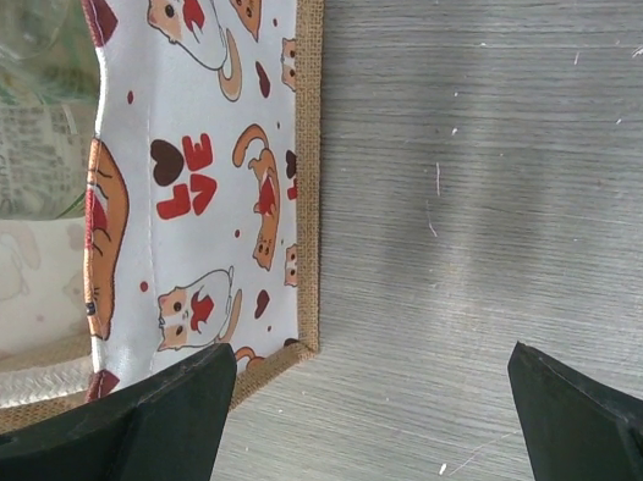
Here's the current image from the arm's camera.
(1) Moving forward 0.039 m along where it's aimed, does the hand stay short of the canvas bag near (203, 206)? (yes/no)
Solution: yes
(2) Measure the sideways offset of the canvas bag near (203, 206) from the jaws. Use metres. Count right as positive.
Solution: -0.063
